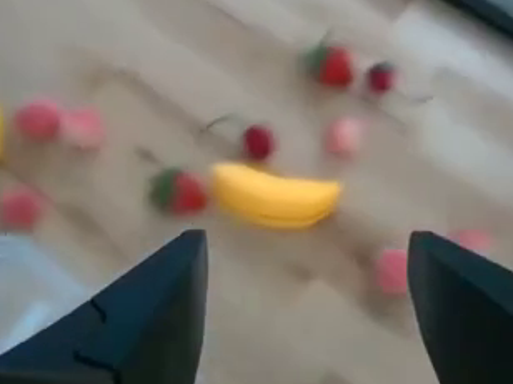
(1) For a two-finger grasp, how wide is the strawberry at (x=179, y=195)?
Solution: I'd say 1.5 in.
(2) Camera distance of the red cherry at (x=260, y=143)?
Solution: 15.9 in from the camera.
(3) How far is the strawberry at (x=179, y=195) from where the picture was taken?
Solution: Estimated at 14.7 in.
